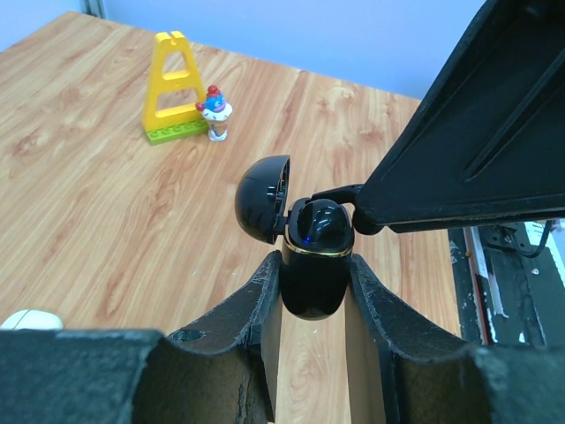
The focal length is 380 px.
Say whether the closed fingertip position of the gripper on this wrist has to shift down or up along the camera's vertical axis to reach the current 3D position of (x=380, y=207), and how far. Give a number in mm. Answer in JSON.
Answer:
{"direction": "up", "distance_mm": 20}

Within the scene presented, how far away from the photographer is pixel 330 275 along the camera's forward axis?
0.112 m

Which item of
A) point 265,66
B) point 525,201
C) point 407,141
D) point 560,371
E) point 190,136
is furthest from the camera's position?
point 265,66

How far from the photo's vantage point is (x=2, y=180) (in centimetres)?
46.3

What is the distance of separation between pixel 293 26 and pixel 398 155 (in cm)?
71.2

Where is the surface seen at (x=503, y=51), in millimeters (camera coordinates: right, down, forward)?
(61, -44, 99)

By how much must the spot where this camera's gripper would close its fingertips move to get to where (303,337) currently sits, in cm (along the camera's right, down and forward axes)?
(0.8, 10.7, 23.2)

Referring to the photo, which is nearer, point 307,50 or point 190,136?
point 190,136

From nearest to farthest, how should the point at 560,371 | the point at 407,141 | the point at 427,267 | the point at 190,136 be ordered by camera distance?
the point at 560,371, the point at 407,141, the point at 427,267, the point at 190,136

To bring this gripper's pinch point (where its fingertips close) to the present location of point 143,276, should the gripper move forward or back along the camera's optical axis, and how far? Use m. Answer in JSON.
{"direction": "forward", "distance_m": 0.256}

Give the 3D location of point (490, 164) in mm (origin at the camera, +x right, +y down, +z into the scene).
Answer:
(58, -13, 101)

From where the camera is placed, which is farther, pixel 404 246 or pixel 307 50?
pixel 307 50

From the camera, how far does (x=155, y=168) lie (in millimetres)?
510

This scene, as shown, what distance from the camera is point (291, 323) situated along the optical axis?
0.388m

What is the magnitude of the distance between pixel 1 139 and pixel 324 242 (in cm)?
54.5

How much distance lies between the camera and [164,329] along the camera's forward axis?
1.216ft

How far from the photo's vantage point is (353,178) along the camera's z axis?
1.799ft

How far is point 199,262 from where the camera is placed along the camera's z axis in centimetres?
42.3

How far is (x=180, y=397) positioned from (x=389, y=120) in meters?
0.679

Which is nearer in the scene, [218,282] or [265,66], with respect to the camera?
[218,282]

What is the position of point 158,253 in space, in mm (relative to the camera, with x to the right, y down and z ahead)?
(-132, 44, 425)

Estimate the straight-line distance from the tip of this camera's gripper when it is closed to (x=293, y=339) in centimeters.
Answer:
25.3

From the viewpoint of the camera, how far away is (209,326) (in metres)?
0.082

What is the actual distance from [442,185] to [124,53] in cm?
70.5

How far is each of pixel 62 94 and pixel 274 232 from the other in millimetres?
596

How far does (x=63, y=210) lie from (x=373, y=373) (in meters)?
0.452

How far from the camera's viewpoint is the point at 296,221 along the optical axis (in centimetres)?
11.7
